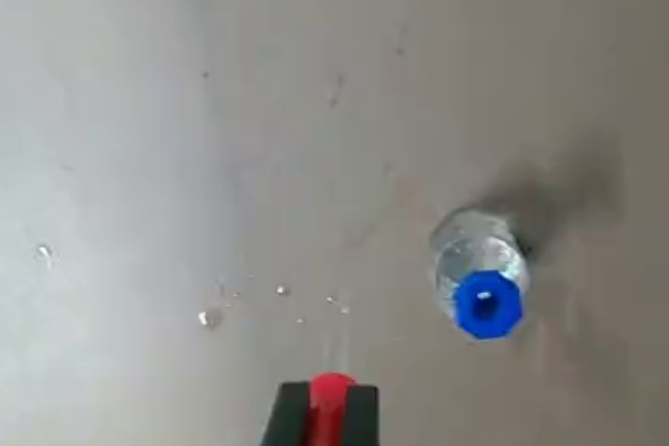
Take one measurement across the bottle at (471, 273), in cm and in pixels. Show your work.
Physical size ≈ 5.4 cm
Edges: (434, 277), (527, 269)
Apparent size = √((527 - 434)² + (277 - 269)²) = 93 px
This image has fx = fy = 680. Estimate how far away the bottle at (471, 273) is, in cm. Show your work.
Depth = focal length · physical size / apparent size = 680 · 5.4 / 93 = 39.5 cm
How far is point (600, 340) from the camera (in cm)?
45.9
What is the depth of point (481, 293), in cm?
35.5
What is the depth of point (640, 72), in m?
0.419
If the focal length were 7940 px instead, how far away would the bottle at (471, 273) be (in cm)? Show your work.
Depth = focal length · physical size / apparent size = 7940 · 5.4 / 93 = 461.0 cm
